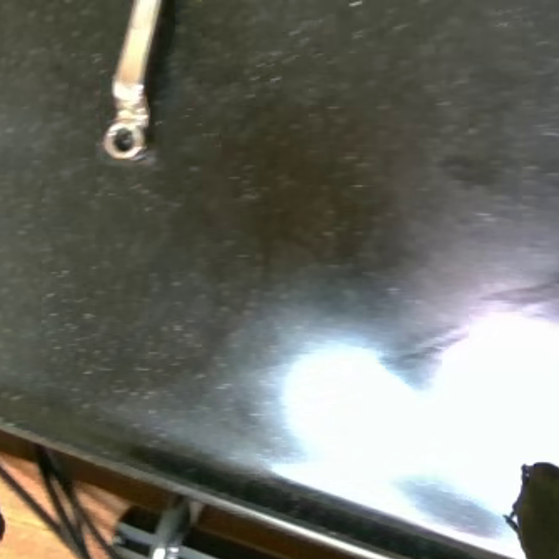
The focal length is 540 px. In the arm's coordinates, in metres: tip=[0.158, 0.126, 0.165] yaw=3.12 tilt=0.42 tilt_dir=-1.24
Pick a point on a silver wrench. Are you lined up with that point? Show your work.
Silver wrench: at (127, 132)
Where the gripper would land: (318, 355)
Gap right in the image ≈ -0.090 m
Gap up in the image ≈ 0.103 m
Image right, in the arm's axes = (cos(yaw), sin(yaw)) = (cos(3.12), sin(3.12)) = (-1.000, 0.022)
Image up, in the arm's axes = (-sin(yaw), cos(yaw)) = (-0.022, -1.000)
Move = gap right × image right + gap up × image up = -0.090 × (-1.000, 0.022) + 0.103 × (-0.022, -1.000) = (0.088, -0.105) m
Goal = tip + move = (0.158, 0.126) + (0.088, -0.105) = (0.246, 0.021) m
Distance to move = √(0.088² + (-0.105)²) = 0.137 m
Lined up (within 0.02 m)? 0.137 ≥ 0.02, so no
